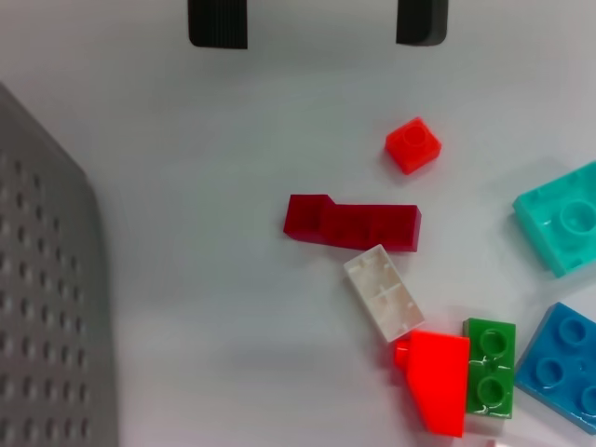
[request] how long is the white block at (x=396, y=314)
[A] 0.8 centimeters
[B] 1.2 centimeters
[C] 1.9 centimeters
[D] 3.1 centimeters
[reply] D
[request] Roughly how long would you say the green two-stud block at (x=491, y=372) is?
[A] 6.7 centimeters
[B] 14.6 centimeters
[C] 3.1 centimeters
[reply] C
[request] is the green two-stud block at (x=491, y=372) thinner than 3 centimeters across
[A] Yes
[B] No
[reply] A
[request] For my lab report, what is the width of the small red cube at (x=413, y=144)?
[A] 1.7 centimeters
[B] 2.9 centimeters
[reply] A
